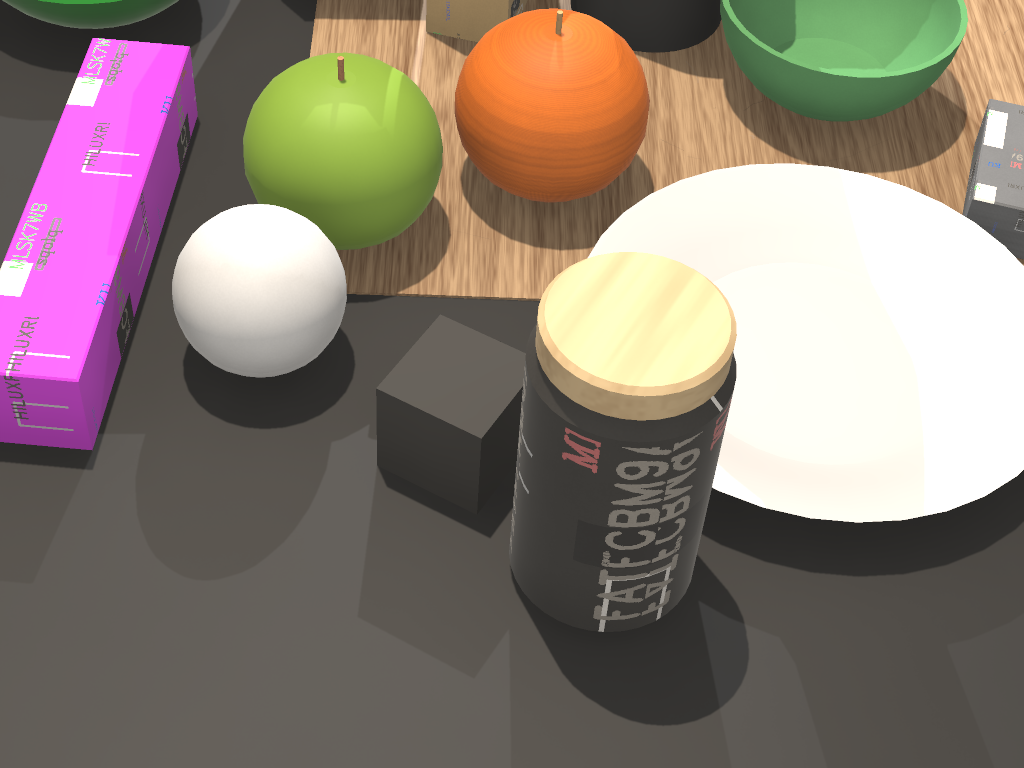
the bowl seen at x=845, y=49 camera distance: 81.8 centimeters
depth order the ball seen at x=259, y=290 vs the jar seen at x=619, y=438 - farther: the ball
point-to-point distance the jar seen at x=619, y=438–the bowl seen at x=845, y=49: 37.9 centimeters
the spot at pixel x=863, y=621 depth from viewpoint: 60.2 centimeters
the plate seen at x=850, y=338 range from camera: 68.8 centimeters
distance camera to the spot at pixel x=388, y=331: 68.5 centimeters
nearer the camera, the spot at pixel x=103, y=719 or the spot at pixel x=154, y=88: the spot at pixel x=103, y=719
